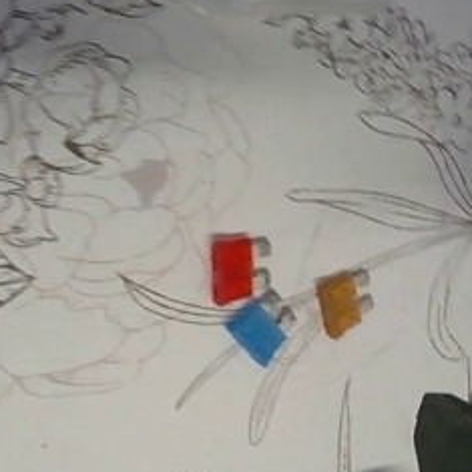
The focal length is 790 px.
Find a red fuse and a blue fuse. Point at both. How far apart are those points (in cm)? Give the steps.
Red fuse: at (233, 254), depth ≈ 23.0 cm
Blue fuse: at (256, 330), depth ≈ 24.2 cm
Gap in the image plane ≈ 2.4 cm
Depth gap = 24.2 − 23.0 = 1.2 cm
Straight-line distance = √(gap in the image plane² + depth gap²) = √(2.4² + 1.2²) = 2.7 cm
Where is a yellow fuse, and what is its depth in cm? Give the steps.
Pixel: (342, 304)
Opposite edges: (340, 273), (351, 328)
Size in the image = √((351 − 340)² + (328 − 273)²) = 56 px
Real size ≈ 1.9 cm
Depth = focal length × real size / size in the image = 790 × 1.9 / 56 = 26.8 cm
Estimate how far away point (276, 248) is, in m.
0.24
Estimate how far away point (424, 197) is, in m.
0.26
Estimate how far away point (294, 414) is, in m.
0.27
